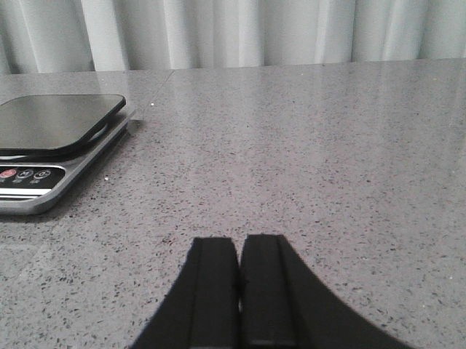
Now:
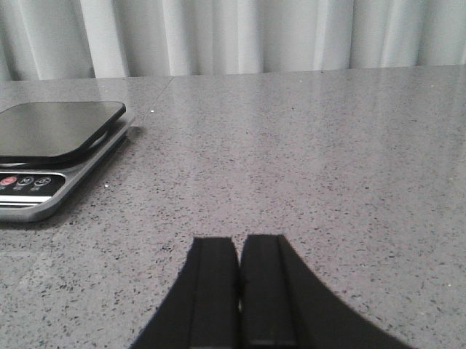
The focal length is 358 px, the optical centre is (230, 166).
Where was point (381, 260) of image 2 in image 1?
[383, 253]
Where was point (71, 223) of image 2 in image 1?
[71, 216]
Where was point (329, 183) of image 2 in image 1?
[330, 176]
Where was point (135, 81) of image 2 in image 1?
[135, 74]
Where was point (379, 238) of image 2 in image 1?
[380, 231]
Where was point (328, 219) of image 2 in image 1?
[329, 212]
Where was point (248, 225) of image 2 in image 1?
[249, 218]
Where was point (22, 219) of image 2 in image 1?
[22, 212]
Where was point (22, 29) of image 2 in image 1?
[21, 22]
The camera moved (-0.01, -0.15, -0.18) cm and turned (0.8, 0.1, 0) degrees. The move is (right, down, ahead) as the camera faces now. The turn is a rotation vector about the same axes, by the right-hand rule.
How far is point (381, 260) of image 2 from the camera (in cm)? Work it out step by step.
In image 1: (383, 253)
Lens distortion: small
With the camera's turn undone = (383, 253) rotated by (-0.8, -0.1, 0) degrees = (383, 258)
Disparity in x = 383 - 381 = 2 px, too small to triangulate
Depth by eye ~ 22.7 cm
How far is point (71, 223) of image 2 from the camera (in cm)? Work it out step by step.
In image 1: (71, 216)
Lens distortion: small
With the camera's turn undone = (71, 216) rotated by (-0.8, -0.1, 0) degrees = (70, 221)
Disparity in y = 221 - 223 = -2 px, too small to triangulate
Depth by eye ~ 27.6 cm
